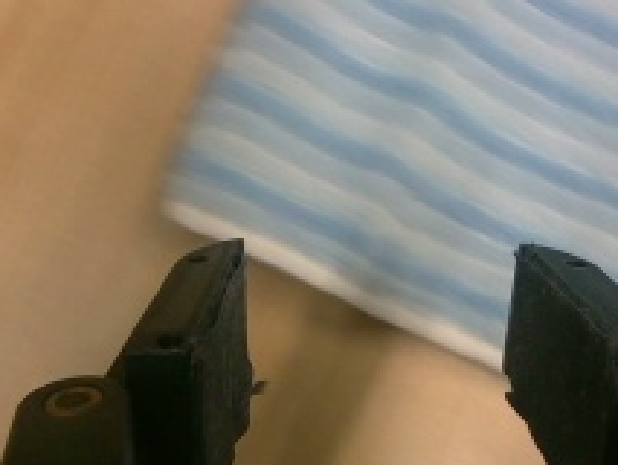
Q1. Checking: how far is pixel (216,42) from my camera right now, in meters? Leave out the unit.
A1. 0.168

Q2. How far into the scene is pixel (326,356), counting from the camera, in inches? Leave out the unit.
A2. 6.4

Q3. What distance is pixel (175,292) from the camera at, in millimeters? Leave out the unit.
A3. 88

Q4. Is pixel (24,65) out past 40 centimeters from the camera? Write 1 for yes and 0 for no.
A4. 0

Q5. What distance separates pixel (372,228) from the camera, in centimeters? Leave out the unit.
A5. 16.4

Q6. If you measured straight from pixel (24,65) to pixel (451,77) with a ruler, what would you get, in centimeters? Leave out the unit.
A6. 11.1

